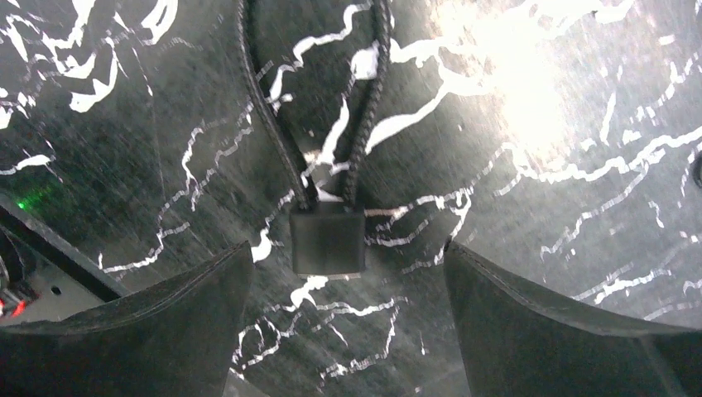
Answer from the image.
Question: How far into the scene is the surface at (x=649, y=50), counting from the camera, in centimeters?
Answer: 13.3 cm

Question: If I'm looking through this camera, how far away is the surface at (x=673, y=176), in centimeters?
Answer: 15.0 cm

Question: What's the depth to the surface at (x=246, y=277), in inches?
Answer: 5.3 in

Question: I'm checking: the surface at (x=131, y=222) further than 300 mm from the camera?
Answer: no

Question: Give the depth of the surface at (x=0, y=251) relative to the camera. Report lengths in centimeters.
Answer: 19.0 cm

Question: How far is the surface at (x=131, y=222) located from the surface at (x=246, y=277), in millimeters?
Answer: 92 mm

